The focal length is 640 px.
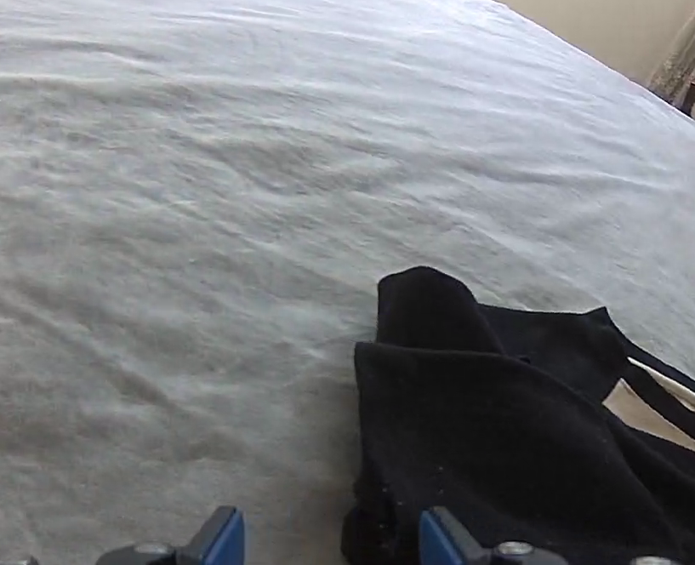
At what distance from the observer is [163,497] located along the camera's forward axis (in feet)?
0.636

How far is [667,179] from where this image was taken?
0.781 meters

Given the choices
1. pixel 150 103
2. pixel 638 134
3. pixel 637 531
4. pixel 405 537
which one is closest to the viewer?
pixel 405 537

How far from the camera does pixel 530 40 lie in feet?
3.684

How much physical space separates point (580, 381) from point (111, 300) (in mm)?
241

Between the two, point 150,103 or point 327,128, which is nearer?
point 150,103

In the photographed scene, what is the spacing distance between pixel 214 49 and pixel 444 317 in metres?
0.339

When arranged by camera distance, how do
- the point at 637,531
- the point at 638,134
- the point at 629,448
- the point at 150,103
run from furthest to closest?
the point at 638,134 → the point at 150,103 → the point at 629,448 → the point at 637,531

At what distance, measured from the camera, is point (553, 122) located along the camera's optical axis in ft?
2.356

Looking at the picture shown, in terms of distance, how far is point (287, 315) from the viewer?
11.26 inches

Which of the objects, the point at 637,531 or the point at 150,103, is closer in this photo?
the point at 637,531

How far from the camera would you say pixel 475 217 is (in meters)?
0.433

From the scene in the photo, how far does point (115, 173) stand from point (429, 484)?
0.225 meters

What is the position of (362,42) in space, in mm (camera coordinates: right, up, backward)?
(17, 258, -651)

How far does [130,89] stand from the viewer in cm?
39.1

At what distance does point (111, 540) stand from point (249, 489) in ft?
0.174

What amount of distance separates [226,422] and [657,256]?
46.4cm

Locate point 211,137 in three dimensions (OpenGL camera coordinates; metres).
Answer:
(-0.083, 0.091, -0.382)

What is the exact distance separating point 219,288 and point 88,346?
0.071 m

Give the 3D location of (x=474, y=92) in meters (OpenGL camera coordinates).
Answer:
(0.139, 0.213, -0.678)

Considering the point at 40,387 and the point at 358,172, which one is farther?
the point at 358,172

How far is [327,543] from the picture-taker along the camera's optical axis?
0.204 metres

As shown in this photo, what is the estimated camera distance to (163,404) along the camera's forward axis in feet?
0.730
